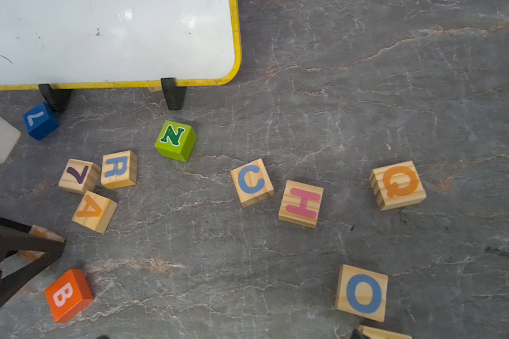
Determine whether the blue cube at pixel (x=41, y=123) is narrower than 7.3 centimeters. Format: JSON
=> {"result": true}
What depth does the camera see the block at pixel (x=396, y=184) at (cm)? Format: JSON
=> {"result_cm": 21.0}
